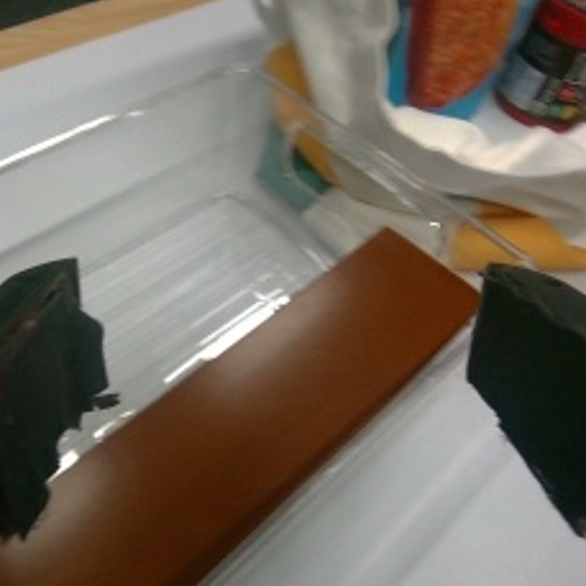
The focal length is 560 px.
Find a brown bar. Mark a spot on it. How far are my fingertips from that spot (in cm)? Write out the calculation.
Where the fingertips would meet: pixel (275, 316), depth ≈ 11.4 cm
Brown bar: pixel (249, 420), depth ≈ 16.4 cm
Ahead = object depth − fingertip depth = 16.4 − 11.4 = 5.0 cm
Right of the fingertips ≈ -0.3 cm
Down from the fingertips ≈ 3.4 cm
Distance = √(ahead² + right² + down²) = √(5.0² + (-0.3)² + 3.4²) = 6.1 cm
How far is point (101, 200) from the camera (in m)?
0.30
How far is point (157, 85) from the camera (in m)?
0.37
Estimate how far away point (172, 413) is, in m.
0.16
